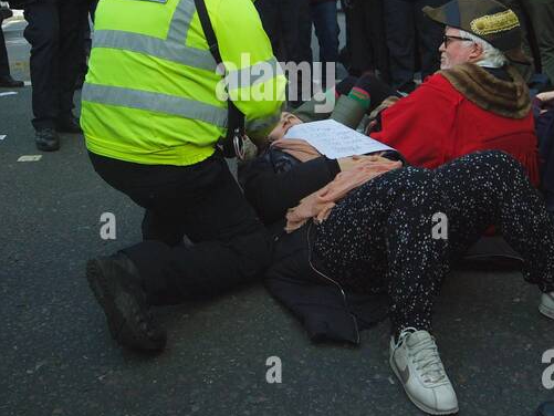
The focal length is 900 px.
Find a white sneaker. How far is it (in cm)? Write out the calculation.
Location: (422, 372)
Opposite edges: (400, 332), (446, 414)
Size in pixels = sqrt((446 - 400)^2 + (414 - 332)^2) = 94 px
Real size ≈ 20.3 cm
Distance from the camera = focal length * real size / size in pixels = 900 * 20.3 / 94 = 194.4 cm
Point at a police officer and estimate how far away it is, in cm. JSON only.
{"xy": [180, 121], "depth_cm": 245.0}
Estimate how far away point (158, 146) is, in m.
2.463
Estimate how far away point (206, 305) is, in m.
2.465
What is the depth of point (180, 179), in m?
2.518
